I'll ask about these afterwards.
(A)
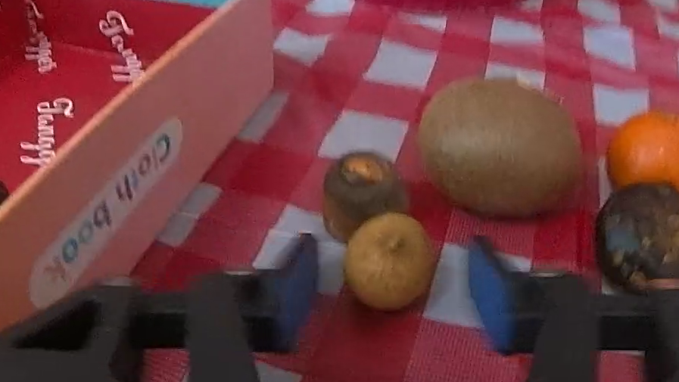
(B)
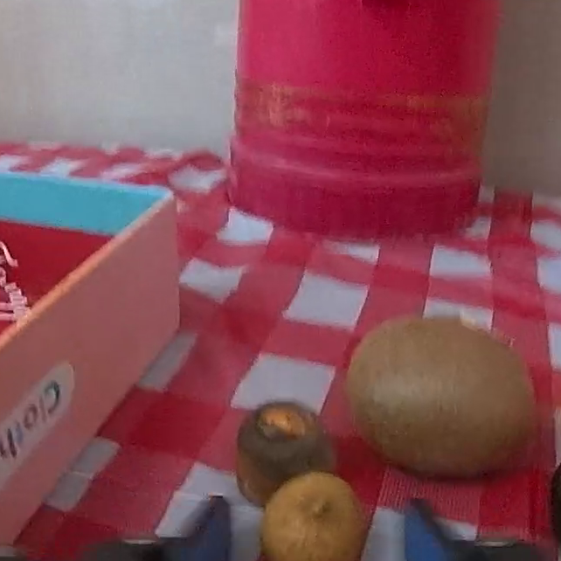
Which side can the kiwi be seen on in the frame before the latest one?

right

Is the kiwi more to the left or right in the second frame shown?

right

